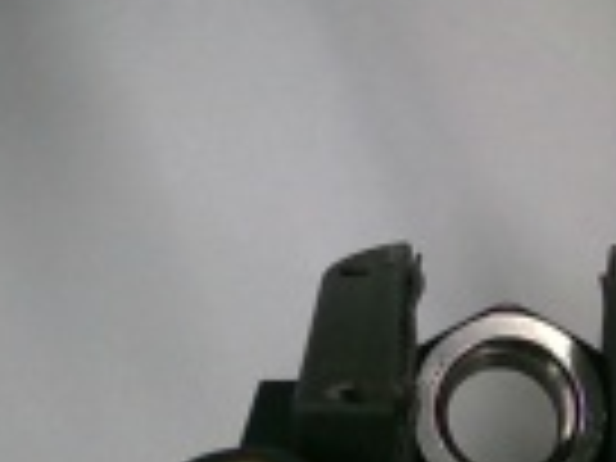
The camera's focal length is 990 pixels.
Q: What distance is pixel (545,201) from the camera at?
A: It's about 0.141 m away.
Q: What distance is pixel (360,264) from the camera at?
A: It's about 0.102 m away.
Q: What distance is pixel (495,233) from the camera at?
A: It's about 0.141 m away.
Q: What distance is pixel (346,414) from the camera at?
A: It's about 0.073 m away.
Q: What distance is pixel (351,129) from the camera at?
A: It's about 0.153 m away.
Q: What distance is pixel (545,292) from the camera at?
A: It's about 0.136 m away.
